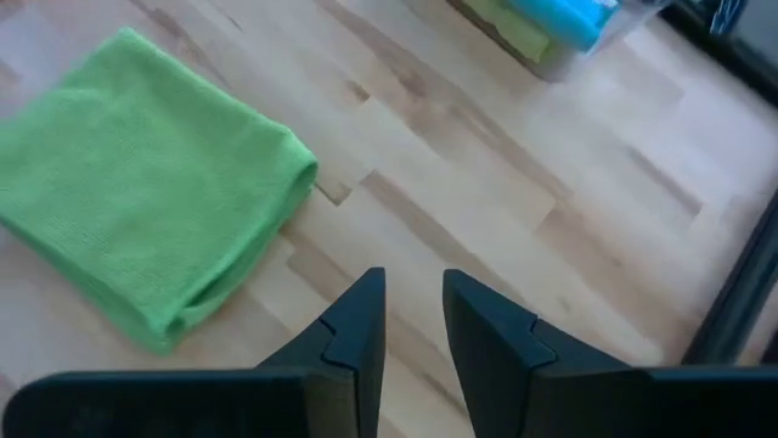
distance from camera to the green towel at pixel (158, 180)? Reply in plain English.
About 10.7 inches.
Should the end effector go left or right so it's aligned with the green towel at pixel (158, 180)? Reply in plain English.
It's left for the green towel at pixel (158, 180).
